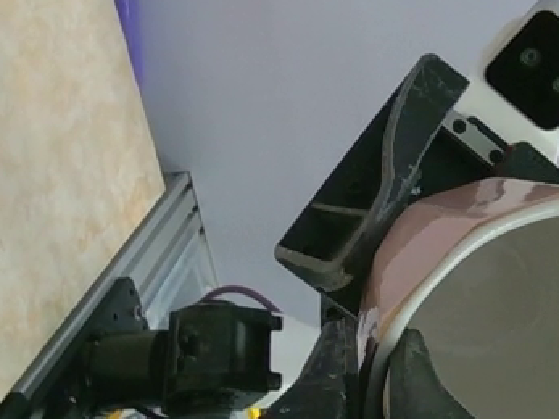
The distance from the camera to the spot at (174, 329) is 21.1 inches.
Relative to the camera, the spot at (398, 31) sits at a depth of 28.5 inches.
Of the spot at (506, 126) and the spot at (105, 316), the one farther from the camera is the spot at (105, 316).
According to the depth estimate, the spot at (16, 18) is 21.4 inches from the camera.
